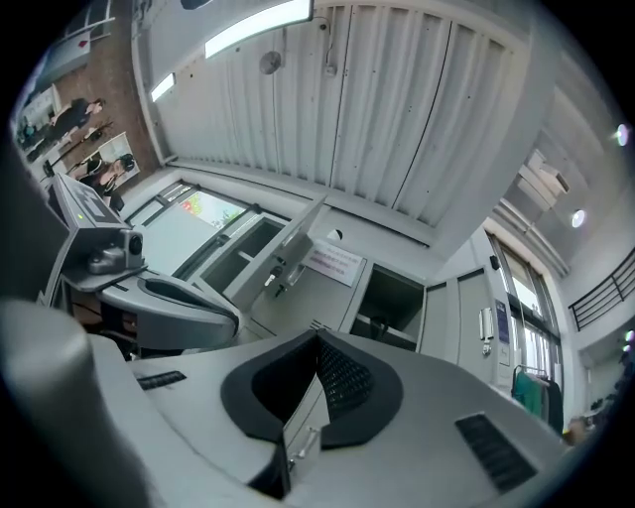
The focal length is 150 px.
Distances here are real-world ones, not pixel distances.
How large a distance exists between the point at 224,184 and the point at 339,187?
1.747m

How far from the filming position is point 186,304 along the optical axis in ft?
0.298

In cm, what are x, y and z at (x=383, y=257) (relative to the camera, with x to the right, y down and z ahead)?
(56.3, 3.8, 120.8)

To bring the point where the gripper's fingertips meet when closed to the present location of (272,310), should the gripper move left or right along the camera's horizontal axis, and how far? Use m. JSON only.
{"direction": "left", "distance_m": 0.138}

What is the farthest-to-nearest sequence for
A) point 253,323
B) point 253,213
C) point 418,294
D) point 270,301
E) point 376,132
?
point 253,213
point 376,132
point 418,294
point 270,301
point 253,323

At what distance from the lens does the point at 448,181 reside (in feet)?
3.196

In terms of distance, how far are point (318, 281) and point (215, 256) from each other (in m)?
0.449

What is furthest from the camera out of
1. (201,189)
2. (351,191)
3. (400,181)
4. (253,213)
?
(201,189)

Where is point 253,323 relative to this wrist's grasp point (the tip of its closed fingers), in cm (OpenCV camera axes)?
(-19.2, 16.9, 31.7)

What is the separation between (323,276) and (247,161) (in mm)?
2195

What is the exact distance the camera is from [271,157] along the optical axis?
1659mm

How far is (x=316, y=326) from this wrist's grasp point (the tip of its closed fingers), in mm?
370

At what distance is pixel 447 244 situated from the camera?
1.126 m

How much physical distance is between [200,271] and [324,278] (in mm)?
503

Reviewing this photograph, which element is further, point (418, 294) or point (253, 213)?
point (253, 213)

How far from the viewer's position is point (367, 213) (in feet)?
4.680

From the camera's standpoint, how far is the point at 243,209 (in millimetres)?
2019

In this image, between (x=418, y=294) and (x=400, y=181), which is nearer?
(x=418, y=294)

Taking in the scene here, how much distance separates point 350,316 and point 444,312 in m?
0.325

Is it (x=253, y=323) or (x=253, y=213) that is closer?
(x=253, y=323)

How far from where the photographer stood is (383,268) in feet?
1.954

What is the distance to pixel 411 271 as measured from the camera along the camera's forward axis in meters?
1.135

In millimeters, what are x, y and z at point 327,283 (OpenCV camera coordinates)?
(39, 109, 530)

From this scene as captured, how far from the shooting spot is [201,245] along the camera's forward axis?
1423mm

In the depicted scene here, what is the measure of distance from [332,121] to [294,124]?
0.427 m

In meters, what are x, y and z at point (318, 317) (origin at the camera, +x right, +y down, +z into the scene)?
(0.006, 0.206, 0.452)

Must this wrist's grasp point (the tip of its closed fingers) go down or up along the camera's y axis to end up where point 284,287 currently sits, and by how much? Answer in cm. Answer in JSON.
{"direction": "down", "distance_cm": 6.6}
